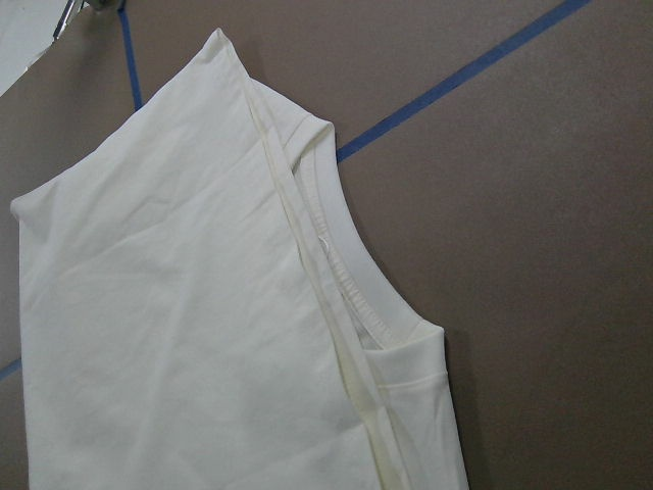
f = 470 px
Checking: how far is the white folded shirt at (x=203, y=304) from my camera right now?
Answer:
approximately 342 millimetres
